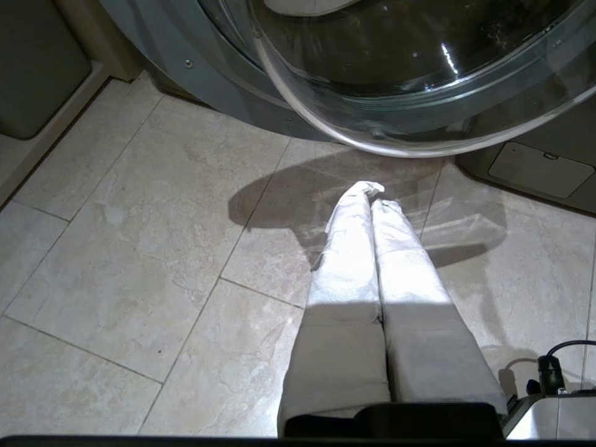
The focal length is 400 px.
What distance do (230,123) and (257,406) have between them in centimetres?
62.2

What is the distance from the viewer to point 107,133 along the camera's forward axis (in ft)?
3.23

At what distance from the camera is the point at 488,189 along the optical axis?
0.85 meters

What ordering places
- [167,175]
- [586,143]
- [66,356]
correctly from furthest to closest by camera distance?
1. [167,175]
2. [66,356]
3. [586,143]

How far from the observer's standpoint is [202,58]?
38.7cm

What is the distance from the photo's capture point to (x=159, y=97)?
1.02 meters

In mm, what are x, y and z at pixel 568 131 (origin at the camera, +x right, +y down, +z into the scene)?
(453, -155, 641)

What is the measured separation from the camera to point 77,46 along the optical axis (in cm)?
93.6

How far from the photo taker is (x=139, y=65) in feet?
3.35

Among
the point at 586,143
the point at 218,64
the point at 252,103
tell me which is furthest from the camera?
the point at 586,143

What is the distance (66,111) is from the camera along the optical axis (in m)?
0.96

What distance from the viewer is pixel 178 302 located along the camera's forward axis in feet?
2.58

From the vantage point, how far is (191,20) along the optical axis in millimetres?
352

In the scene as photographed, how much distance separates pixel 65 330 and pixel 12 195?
35.4 centimetres

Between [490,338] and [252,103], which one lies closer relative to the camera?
[252,103]

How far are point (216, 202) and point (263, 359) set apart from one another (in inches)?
13.51

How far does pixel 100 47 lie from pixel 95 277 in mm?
513

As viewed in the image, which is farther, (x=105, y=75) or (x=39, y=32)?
(x=105, y=75)

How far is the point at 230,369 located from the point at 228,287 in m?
0.15

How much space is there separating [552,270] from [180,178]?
796 millimetres

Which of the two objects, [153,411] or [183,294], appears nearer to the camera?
[153,411]

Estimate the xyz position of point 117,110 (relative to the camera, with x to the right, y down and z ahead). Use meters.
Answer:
(-0.430, -0.270, 1.011)

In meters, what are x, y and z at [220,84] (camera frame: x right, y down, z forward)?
(-0.078, -0.139, 0.416)
